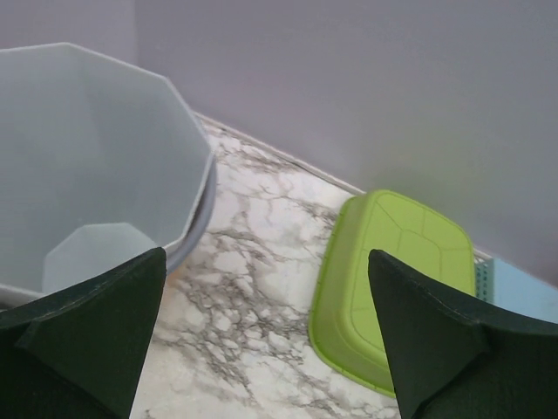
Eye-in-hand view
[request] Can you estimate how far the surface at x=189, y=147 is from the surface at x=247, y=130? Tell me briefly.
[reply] Taking depth into account, the surface at x=247, y=130 and the surface at x=189, y=147 are 39 centimetres apart.
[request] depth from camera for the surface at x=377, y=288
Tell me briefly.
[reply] Measured from the camera, the surface at x=377, y=288 is 14 centimetres away.
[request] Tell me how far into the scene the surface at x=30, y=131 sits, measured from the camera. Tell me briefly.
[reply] From where the picture was taken, the surface at x=30, y=131 is about 33 centimetres away.
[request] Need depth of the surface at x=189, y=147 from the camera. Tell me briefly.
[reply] The range from the camera to the surface at x=189, y=147 is 33 centimetres.
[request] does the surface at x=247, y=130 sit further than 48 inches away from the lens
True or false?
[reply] false
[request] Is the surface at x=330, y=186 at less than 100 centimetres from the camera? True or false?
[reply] true
